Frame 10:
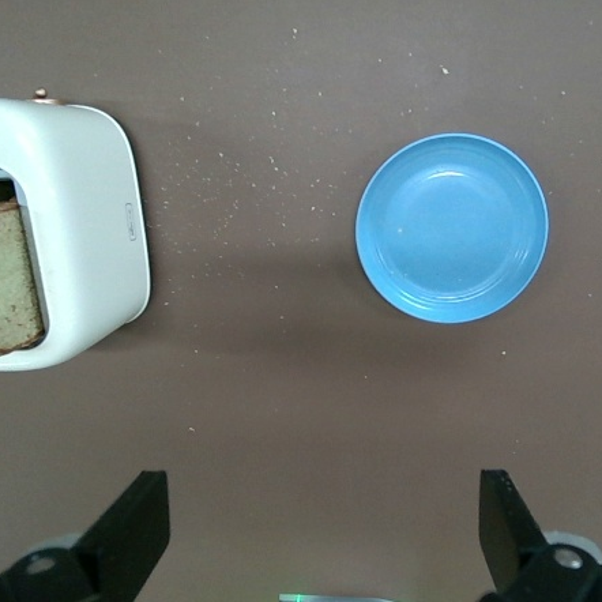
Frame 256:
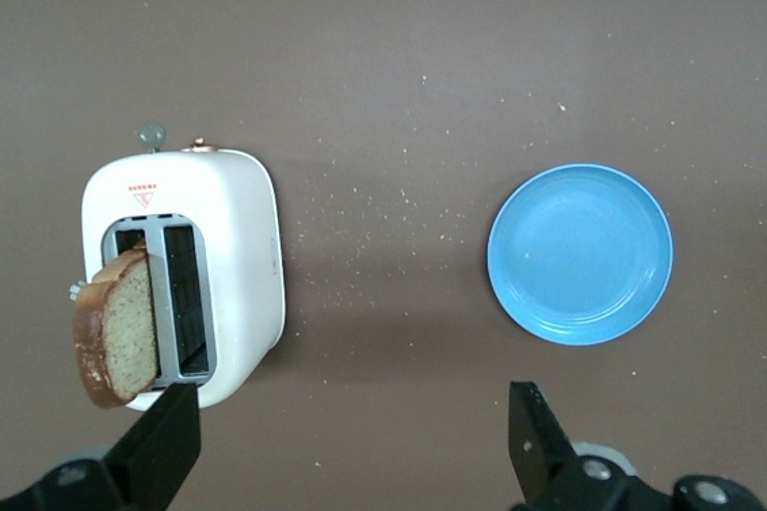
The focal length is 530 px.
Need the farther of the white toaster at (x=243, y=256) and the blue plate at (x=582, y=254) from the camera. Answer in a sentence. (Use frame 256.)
The blue plate is further away.
